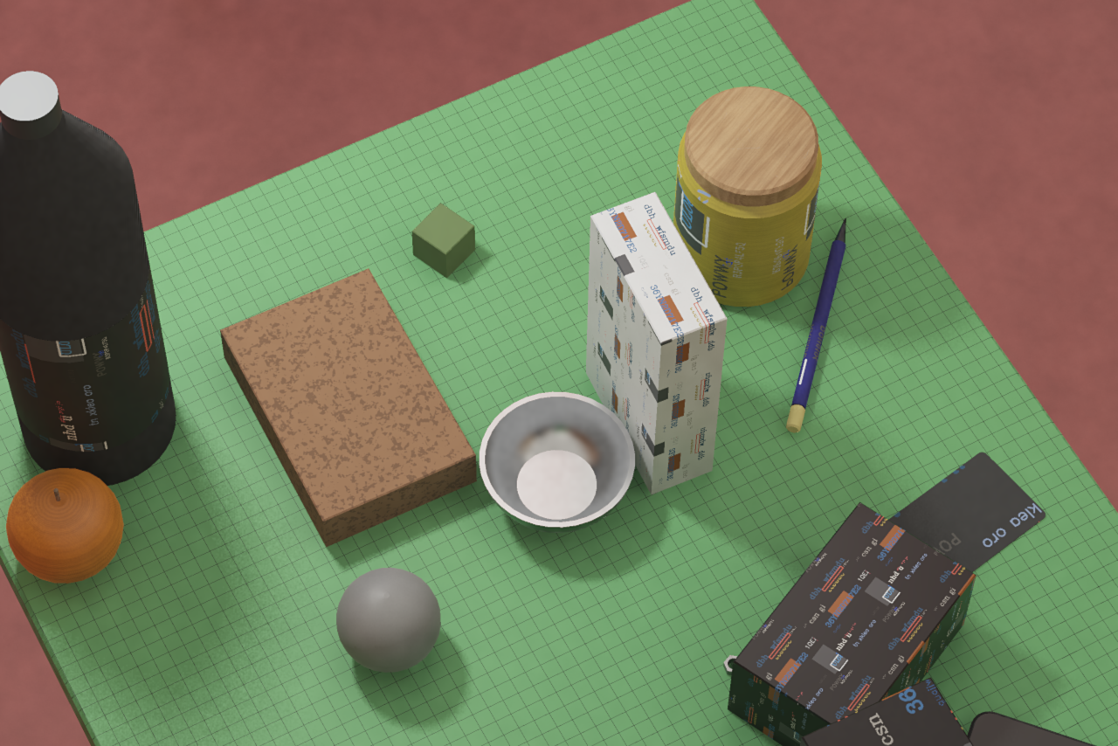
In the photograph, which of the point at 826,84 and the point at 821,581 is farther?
the point at 826,84

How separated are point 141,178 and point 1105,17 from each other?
0.932 m

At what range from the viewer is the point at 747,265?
184.7cm

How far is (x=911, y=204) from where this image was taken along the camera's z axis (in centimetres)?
299.1

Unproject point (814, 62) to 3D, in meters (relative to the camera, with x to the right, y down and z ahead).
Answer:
(0.243, -0.295, 3.076)

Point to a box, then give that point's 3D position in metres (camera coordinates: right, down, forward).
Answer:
(850, 630), at (0.154, 0.136, 1.715)

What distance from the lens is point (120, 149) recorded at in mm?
1658

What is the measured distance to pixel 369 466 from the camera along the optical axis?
5.895ft

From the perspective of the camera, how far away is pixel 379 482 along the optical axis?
5.878 ft

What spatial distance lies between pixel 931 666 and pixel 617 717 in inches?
6.87

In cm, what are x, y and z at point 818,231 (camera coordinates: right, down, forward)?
(15.4, -8.4, 191.9)

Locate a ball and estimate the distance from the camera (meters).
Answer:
[388, 619], 1.722 meters

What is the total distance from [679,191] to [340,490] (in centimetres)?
25.8

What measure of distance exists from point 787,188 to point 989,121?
128.3 centimetres

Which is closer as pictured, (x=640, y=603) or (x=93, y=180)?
(x=93, y=180)

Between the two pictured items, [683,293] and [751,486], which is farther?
[751,486]

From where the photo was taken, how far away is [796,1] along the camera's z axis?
3.114 metres

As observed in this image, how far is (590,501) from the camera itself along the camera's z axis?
1817mm

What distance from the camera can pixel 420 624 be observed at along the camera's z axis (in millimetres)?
1729
